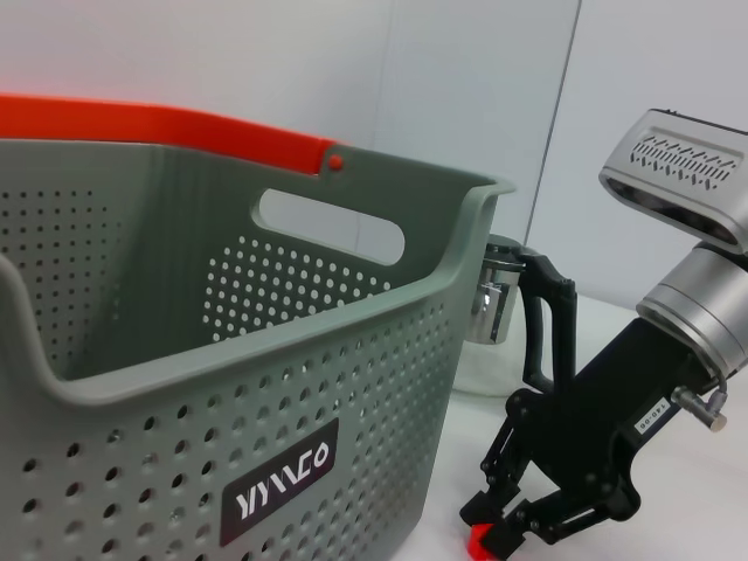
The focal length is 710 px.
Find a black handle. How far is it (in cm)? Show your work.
Position in the image: (541, 283)
Edges: (526, 323), (575, 321)
Apparent size = √((575 - 526)² + (323 - 321)²) = 49 px
Real size ≈ 4.0 cm
Depth = focal length × real size / apparent size = 710 × 4.0 / 49 = 58.0 cm
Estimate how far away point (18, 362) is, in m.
0.14
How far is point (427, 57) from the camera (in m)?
0.68
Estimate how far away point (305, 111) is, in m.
0.57
